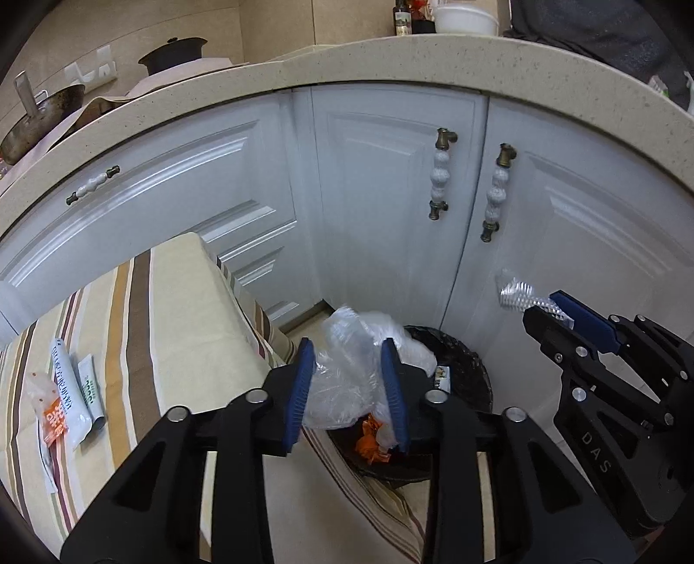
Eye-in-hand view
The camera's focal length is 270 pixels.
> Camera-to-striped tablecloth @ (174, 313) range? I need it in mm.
212 millimeters.
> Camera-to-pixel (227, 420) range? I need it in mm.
64 millimeters.
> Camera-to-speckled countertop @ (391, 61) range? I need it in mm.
237 millimeters.
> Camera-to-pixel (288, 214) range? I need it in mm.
614 millimeters.
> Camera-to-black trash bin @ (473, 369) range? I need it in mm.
406 millimeters.
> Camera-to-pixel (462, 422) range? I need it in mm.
64 millimeters.
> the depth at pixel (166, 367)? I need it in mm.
168 millimeters.
